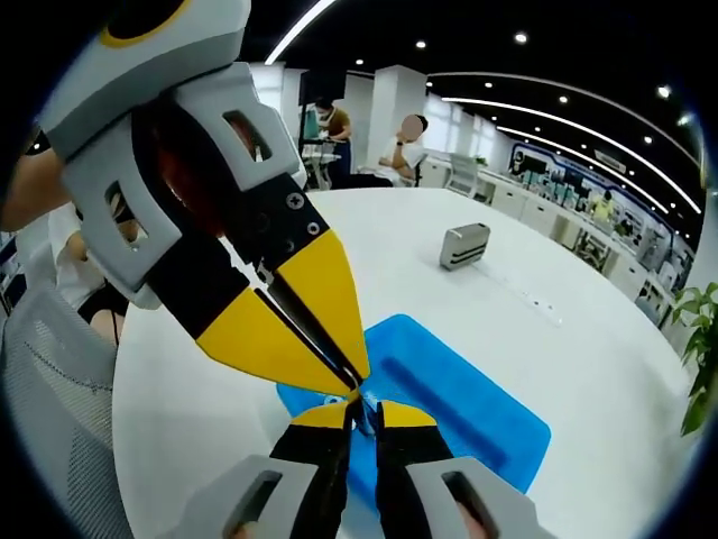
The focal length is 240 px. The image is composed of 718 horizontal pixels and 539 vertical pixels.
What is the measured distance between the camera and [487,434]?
0.489ft

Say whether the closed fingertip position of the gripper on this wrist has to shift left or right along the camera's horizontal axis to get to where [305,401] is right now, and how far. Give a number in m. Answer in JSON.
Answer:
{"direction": "left", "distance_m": 0.041}

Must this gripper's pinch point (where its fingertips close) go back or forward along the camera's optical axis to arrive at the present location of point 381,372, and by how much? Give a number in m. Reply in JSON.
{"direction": "forward", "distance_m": 0.082}

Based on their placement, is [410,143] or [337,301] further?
[410,143]

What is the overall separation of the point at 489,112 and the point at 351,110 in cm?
323.6

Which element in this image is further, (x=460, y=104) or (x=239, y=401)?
(x=460, y=104)

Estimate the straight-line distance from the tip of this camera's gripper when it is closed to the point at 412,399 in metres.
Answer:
0.081

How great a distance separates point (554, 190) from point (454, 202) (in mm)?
4387

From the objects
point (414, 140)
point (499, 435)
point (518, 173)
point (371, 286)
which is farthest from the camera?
point (518, 173)

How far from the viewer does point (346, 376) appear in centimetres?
7.4

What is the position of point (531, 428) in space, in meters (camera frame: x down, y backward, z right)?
(0.104, -0.116, 0.123)

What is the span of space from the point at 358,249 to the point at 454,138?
5.287 meters

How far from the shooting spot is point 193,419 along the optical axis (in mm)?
140

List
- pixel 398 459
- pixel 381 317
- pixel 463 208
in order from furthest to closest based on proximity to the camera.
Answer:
pixel 463 208
pixel 381 317
pixel 398 459

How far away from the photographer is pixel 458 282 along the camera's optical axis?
0.352 metres

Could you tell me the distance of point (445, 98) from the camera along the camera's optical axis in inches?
141.12

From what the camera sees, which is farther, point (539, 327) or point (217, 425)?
point (539, 327)

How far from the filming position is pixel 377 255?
1.294 ft

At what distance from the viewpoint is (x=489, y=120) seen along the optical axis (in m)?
4.119

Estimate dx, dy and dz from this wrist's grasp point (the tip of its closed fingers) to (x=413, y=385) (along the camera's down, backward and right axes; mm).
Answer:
(28, -70, 41)

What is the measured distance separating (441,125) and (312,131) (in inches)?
148.26

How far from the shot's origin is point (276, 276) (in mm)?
63

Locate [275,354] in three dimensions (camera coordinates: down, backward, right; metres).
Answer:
(0.019, -0.059, -0.023)

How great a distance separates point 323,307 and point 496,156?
6.455 m

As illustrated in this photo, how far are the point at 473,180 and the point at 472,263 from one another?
2332 millimetres

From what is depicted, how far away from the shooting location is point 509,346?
9.69 inches

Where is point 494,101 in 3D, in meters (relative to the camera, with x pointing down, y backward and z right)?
(-3.492, -2.955, 2.502)
